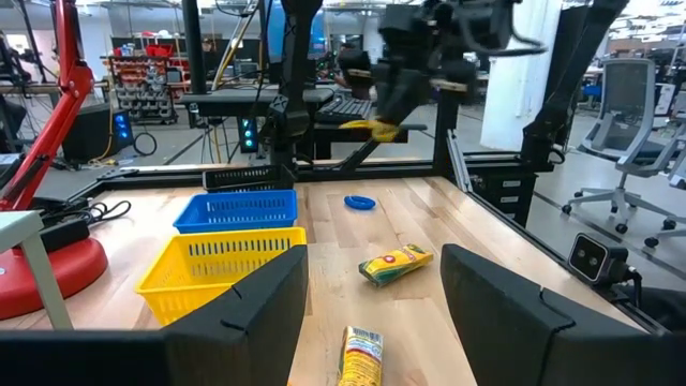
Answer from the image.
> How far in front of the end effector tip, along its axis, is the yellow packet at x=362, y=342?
13 cm
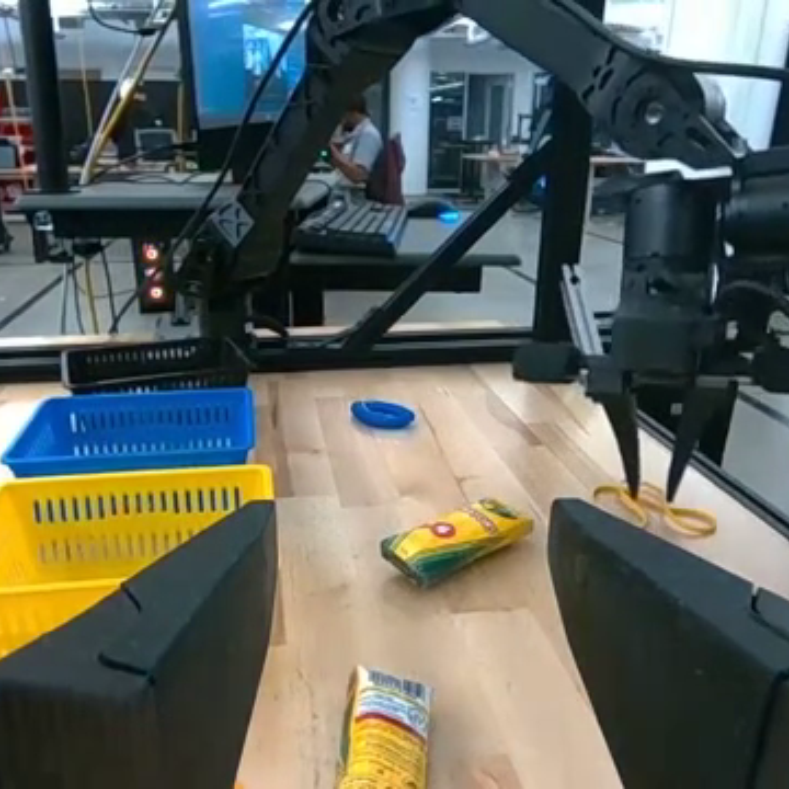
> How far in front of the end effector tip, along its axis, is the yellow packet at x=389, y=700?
13 cm
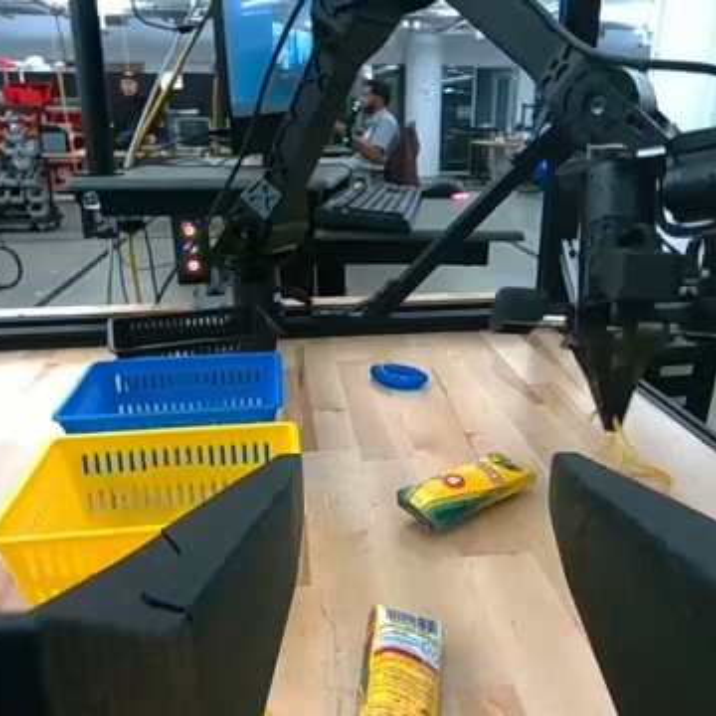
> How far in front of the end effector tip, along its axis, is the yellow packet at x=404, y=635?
13 cm
